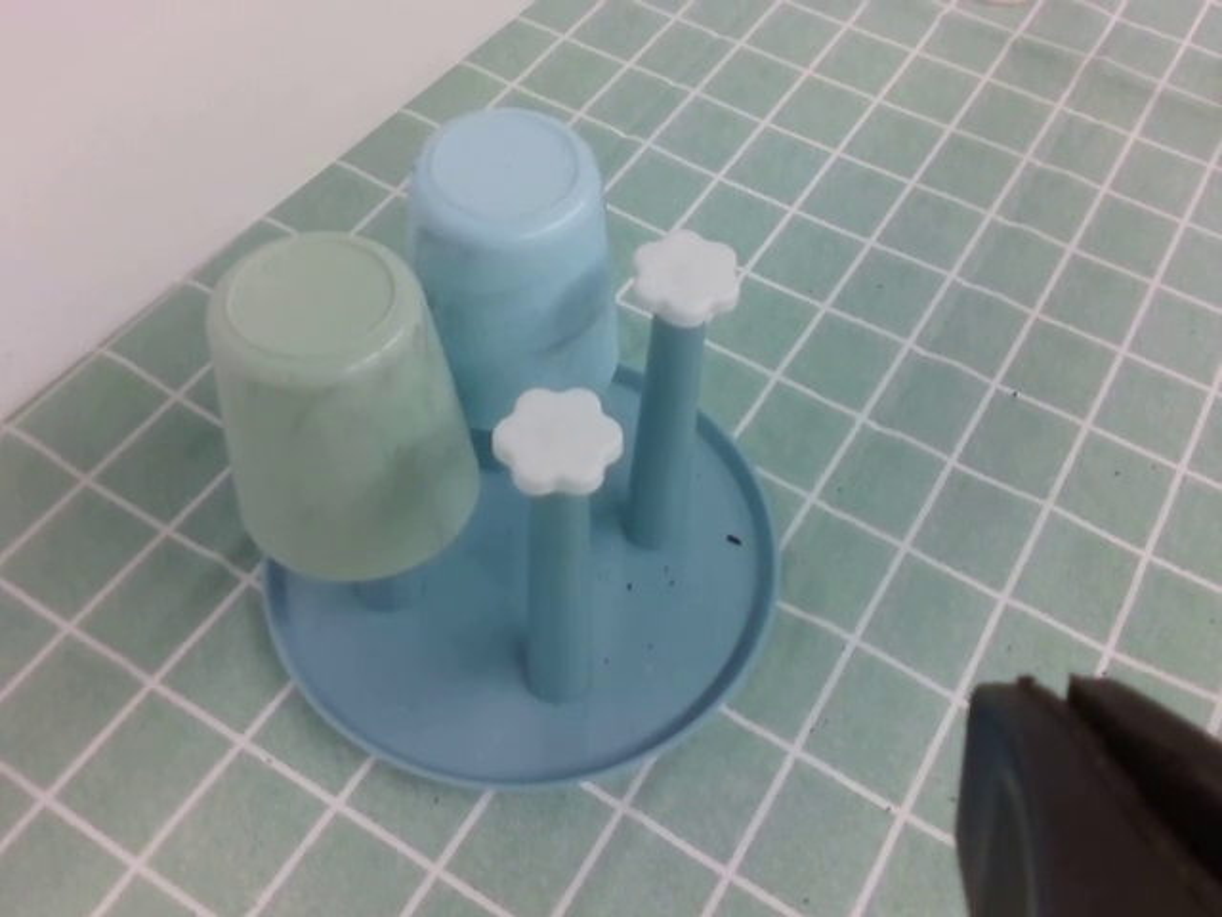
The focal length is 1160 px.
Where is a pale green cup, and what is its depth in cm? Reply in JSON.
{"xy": [346, 402], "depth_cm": 30.8}
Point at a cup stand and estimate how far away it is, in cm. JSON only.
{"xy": [438, 713], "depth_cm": 38.5}
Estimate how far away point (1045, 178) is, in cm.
56.2
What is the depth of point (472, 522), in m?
0.428
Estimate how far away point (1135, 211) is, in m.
0.552
